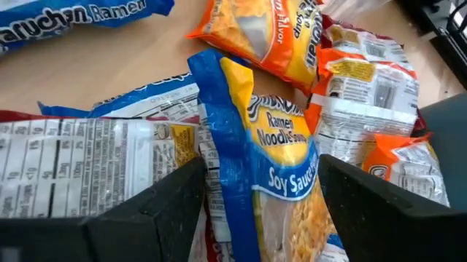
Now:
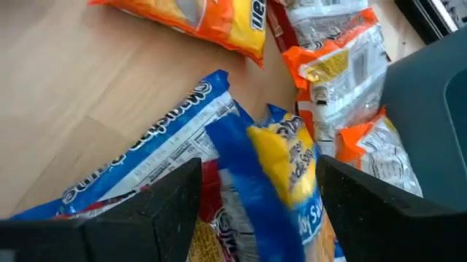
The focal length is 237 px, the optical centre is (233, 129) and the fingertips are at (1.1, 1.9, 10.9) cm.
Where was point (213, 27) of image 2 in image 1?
[275, 61]
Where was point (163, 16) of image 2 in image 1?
[238, 49]
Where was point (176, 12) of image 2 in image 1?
[248, 48]
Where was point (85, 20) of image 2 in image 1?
[179, 48]
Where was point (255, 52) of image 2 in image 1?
[305, 84]
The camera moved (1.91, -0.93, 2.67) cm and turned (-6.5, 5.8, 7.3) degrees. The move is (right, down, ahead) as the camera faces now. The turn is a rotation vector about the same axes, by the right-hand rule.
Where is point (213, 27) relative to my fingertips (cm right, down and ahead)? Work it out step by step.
Same point in image 1: (275, 61)
Lens distortion: small
With the camera's turn undone = (275, 61) rotated by (6.5, -5.8, -7.3) degrees = (241, 28)
Disparity in x = 241 - 213 = 28 px
Pixels from centre = 241 - 233 = 8 px
Depth = (focal length * move right - pixels from centre * move ahead) / disparity = (237 * 1.91 - 8 * 2.67) / 28 = (452.67 - 21.36) / 28 = 431.31 / 28 = 15.4 cm
Right of the camera = (x - centre x) * depth / focal length = (213 - 233) * 15.4 / 237 = -1.3 cm
Down from the camera = (y - centre y) * depth / focal length = (27 - 129) * 15.4 / 237 = -6.6 cm
Offset = (right, down, depth) - fingertips = (-1.3, -6.6, 15.4) - (1.1, 1.9, 10.9) = (-2.4, -8.5, 4.5) cm
Is that point where the fingertips would close? no
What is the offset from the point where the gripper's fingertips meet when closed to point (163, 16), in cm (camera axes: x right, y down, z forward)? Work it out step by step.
Same point in image 1: (238, 49)
Lens distortion: small
With the camera's turn undone = (238, 49) rotated by (6.5, -5.8, -7.3) degrees = (201, 19)
Disparity in x = 201 - 163 = 38 px
Pixels from centre = 201 - 233 = -32 px
Depth = (focal length * move right - pixels from centre * move ahead) / disparity = (237 * 1.91 - (-32) * 2.67) / 38 = (452.67 - (-85.44)) / 38 = 538.11 / 38 = 14.2 cm
Right of the camera = (x - centre x) * depth / focal length = (163 - 233) * 14.2 / 237 = -4.2 cm
Down from the camera = (y - centre y) * depth / focal length = (16 - 129) * 14.2 / 237 = -6.8 cm
Offset = (right, down, depth) - fingertips = (-4.2, -6.8, 14.2) - (1.1, 1.9, 10.9) = (-5.3, -8.7, 3.3) cm
Is that point where the fingertips would close? no
